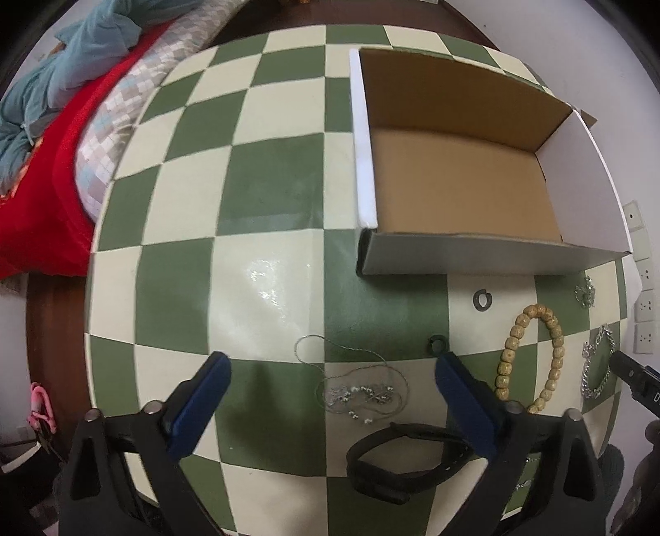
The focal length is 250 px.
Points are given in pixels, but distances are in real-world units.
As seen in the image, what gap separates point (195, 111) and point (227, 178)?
4.45 inches

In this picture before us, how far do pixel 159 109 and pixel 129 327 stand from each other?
9.70 inches

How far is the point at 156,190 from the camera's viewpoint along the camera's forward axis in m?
0.17

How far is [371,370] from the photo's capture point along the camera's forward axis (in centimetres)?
13.8

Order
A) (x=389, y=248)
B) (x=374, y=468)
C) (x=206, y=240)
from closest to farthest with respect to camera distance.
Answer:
(x=389, y=248) → (x=374, y=468) → (x=206, y=240)

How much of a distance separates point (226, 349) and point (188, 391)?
0.07 meters

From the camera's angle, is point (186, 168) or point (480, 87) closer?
point (480, 87)

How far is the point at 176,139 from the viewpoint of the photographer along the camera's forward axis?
7.06 inches

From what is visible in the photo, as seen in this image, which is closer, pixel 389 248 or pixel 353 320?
pixel 389 248

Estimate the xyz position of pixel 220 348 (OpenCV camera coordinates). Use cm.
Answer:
(-7.1, 4.3, 14.5)

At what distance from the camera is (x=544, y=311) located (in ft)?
0.42

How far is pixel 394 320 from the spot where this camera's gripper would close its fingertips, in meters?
0.04

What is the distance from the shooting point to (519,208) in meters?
0.15

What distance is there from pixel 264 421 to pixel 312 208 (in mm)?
139

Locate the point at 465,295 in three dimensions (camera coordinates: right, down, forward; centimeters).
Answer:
(8.3, 0.9, 14.2)

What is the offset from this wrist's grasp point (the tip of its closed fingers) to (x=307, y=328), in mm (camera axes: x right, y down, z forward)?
(-14, -7, 14)

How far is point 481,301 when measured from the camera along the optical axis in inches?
5.51

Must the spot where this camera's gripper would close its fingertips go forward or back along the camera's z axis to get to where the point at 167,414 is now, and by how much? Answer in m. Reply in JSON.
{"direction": "back", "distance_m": 0.069}

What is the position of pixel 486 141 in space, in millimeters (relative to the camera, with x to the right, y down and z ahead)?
(128, -115, 158)

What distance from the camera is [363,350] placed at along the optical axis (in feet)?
0.46

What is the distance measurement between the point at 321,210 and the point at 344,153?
0.05 metres

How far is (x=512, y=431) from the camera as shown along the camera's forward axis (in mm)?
52

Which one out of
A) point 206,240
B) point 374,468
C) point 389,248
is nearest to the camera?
point 389,248

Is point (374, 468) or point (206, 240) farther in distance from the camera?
point (206, 240)

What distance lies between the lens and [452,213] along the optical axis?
0.15 meters

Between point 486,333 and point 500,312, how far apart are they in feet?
0.06

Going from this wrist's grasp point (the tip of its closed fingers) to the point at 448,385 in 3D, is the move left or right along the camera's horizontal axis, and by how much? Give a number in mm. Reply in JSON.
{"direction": "right", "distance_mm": 50}
